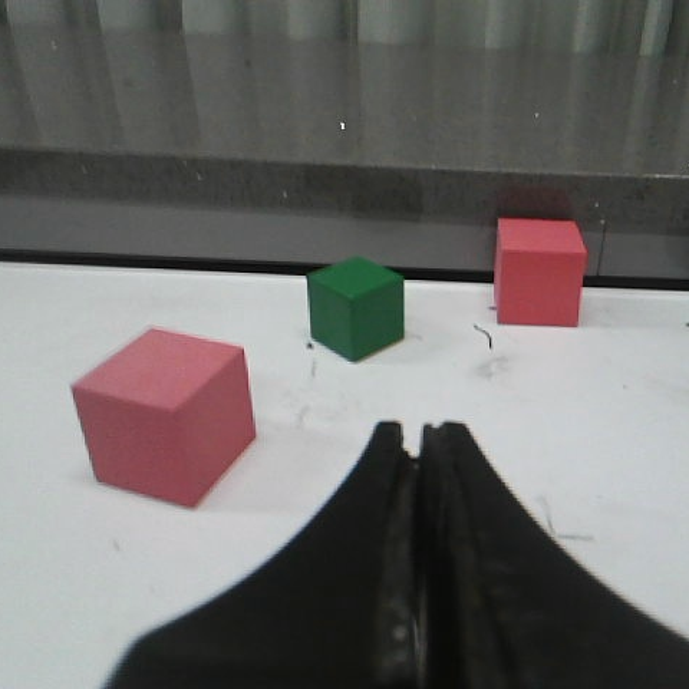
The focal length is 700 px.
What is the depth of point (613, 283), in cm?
58.2
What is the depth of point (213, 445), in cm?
35.5
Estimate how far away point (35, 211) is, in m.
0.58
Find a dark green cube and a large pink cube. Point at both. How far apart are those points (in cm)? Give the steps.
Dark green cube: at (356, 294), depth ≈ 44.7 cm
Large pink cube: at (164, 408), depth ≈ 32.2 cm
Difference in the image plane ≈ 9.2 cm
Depth difference = 44.7 − 32.2 = 12.5 cm
Distance = √(difference in the image plane² + depth difference²) = √(9.2² + 12.5²) = 15.5 cm
